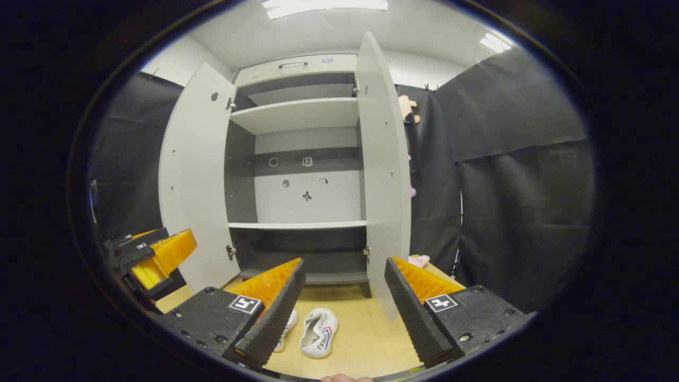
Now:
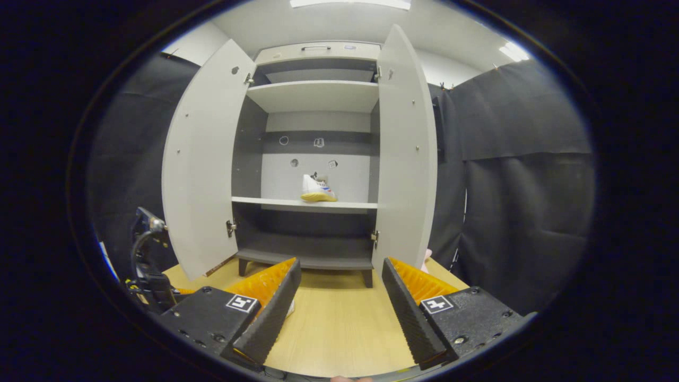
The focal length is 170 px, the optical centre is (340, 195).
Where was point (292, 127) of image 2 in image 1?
[280, 147]
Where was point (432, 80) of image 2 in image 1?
[417, 83]
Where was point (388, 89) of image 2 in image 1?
[366, 103]
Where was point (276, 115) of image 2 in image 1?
[263, 137]
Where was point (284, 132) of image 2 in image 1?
[272, 153]
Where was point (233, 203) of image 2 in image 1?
[231, 229]
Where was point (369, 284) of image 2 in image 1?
[367, 294]
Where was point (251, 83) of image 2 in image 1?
[233, 107]
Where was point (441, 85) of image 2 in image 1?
[426, 87]
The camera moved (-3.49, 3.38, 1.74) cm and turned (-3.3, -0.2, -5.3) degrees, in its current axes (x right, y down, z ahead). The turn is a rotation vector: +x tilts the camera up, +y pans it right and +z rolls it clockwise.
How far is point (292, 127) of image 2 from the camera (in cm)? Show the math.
Match in image 1: (280, 147)
Lens distortion: too large to triangulate
Depth ~ 70.1 cm
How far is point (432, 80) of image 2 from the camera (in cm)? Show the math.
Match in image 1: (417, 83)
Lens distortion: too large to triangulate
Depth ~ 94.3 cm
